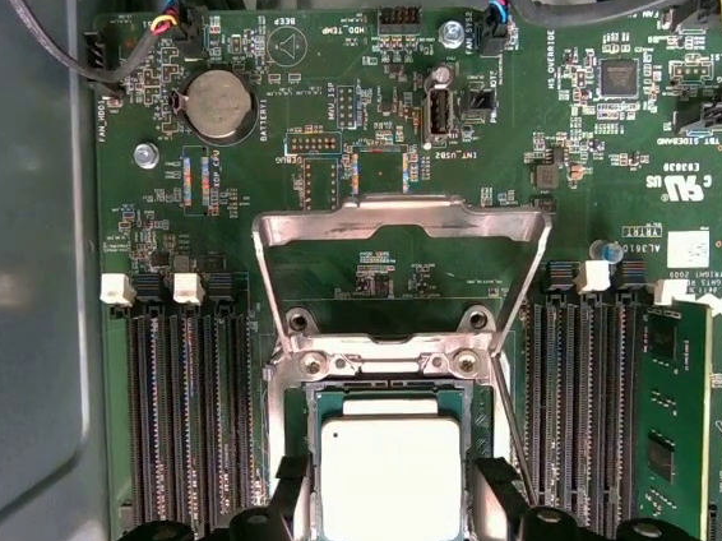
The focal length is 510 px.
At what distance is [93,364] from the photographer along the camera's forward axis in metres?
0.155

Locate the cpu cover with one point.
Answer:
(401, 214)

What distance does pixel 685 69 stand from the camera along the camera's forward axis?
0.507ft

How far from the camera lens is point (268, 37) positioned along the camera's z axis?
0.509 feet

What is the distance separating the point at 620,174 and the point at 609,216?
0.044 ft

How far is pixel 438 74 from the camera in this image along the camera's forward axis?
0.144 metres

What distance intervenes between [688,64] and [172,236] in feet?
0.552

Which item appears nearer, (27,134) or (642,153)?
(27,134)

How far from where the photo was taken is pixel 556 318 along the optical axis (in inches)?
6.05

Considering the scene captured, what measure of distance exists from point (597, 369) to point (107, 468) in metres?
0.158

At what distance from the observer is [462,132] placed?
156 mm

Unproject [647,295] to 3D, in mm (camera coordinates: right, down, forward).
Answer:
(85, 7, 149)

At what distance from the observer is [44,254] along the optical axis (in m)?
0.136

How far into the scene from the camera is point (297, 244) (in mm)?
157

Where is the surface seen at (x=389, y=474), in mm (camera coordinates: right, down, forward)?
(9, 61, 151)

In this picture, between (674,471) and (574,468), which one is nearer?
(674,471)

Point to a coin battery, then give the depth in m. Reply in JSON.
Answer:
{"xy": [218, 103], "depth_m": 0.150}

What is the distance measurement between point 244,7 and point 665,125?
14.0cm
